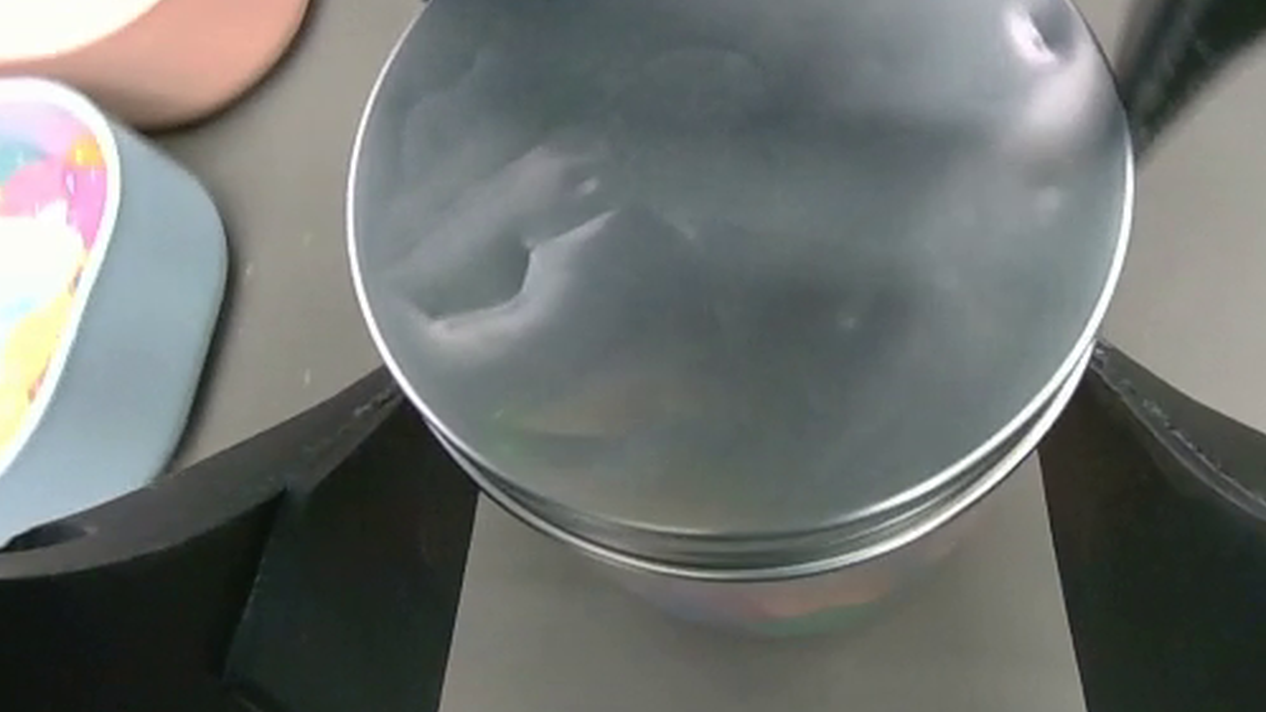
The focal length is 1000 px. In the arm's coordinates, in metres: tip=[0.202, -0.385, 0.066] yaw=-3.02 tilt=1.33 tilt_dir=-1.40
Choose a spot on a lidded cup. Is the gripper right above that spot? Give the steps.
Lidded cup: at (743, 191)
Spot straight below the gripper: (766, 345)
Error right in the picture ~ 0.009 m (as if seen from straight overhead; perspective puts the point's pixel left of the landing spot)
Error up in the picture ~ -0.002 m
Picture right, in the arm's axes = (cos(yaw), sin(yaw)) = (cos(-3.02), sin(-3.02)) = (-0.993, -0.121)
Picture up, in the arm's axes = (-sin(yaw), cos(yaw)) = (0.121, -0.993)
Move = error right * picture right + error up * picture up = 0.009 * (-0.993, -0.121) + (-0.002) * (0.121, -0.993) = (-0.009, 0.001) m
New position = tip + move = (0.202, -0.385) + (-0.009, 0.001) = (0.193, -0.384) m
Length of the move = sqrt((-0.009)**2 + 0.001**2) = 0.009 m
Lined up (within 0.02 m)? 0.009 < 0.02, so yes
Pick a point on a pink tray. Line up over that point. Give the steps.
Pink tray: at (230, 13)
Spot straight below the gripper: (766, 345)
Error right in the picture ~ -0.140 m
Error up in the picture ~ 0.101 m
Picture right, in the arm's axes = (cos(yaw), sin(yaw)) = (cos(-3.02), sin(-3.02)) = (-0.993, -0.121)
Picture up, in the arm's axes = (-sin(yaw), cos(yaw)) = (0.121, -0.993)
Move = error right * picture right + error up * picture up = -0.140 * (-0.993, -0.121) + 0.101 * (0.121, -0.993) = (0.151, -0.083) m
New position = tip + move = (0.202, -0.385) + (0.151, -0.083) = (0.353, -0.468) m
Length of the move = sqrt(0.151**2 + (-0.083)**2) = 0.172 m
Lined up before the move (within 0.02 m)? 0.172 >= 0.02, so no
